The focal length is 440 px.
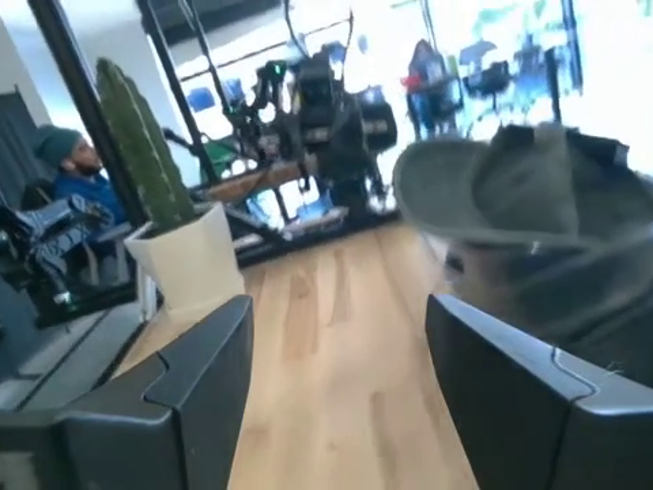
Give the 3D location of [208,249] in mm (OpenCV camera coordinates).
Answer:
(-169, 7, 627)

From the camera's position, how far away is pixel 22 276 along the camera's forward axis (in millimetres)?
772

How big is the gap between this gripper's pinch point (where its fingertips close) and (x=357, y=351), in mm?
346

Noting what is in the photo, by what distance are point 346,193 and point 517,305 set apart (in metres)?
0.444

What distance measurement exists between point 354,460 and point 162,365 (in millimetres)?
286

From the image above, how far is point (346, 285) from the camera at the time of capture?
0.595 metres

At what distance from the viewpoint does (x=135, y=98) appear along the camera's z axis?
0.567 metres

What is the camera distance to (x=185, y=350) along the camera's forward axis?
74 millimetres

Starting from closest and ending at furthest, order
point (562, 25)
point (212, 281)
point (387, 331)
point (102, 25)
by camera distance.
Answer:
1. point (387, 331)
2. point (212, 281)
3. point (102, 25)
4. point (562, 25)

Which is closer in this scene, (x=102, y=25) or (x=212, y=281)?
(x=212, y=281)

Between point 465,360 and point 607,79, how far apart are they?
4619 millimetres

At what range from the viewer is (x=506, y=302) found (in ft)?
1.164

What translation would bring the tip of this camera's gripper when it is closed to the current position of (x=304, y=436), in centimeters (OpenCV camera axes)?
(-2.4, 13.6, 24.6)

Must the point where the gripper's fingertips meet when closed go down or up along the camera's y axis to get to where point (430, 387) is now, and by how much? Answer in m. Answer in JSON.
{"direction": "down", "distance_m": 0.097}

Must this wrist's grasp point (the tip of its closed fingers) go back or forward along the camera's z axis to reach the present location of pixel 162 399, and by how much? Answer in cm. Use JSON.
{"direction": "back", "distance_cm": 5.0}

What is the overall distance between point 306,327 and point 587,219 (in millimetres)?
311

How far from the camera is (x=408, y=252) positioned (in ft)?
2.069

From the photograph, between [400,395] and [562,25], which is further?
[562,25]

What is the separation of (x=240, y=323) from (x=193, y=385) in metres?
0.025

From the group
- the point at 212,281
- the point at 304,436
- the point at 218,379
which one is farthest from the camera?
the point at 212,281

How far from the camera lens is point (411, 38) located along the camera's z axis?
11.967ft

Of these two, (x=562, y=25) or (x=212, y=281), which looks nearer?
(x=212, y=281)

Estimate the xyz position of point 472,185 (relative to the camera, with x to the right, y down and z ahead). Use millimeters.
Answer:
(137, -56, 423)

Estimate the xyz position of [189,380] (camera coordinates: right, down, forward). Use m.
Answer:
(-0.020, 0.020, 0.065)

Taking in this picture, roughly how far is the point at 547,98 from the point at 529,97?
0.162 meters

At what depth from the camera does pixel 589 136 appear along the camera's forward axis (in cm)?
44.3

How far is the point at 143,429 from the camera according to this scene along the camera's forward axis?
5.0 cm
